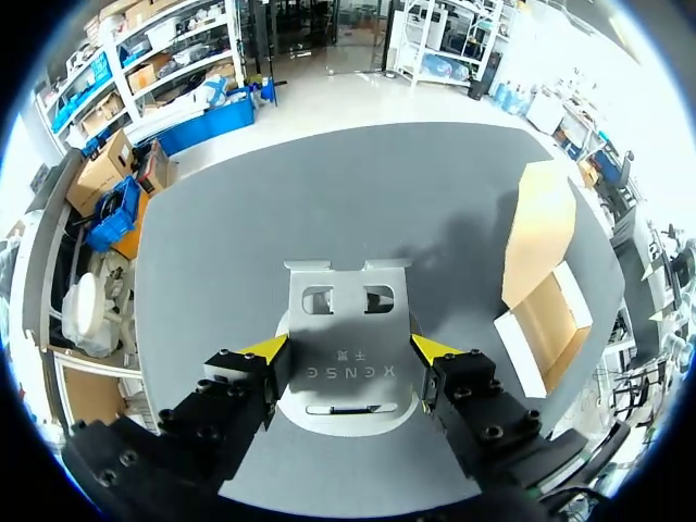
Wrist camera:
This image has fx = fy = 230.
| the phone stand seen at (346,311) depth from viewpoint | 94mm |
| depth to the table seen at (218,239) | 296mm |
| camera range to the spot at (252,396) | 64mm |
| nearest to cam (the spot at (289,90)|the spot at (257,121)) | the spot at (257,121) |
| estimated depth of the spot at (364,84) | 2218mm |
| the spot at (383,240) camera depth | 310mm |
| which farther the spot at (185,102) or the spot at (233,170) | the spot at (185,102) |
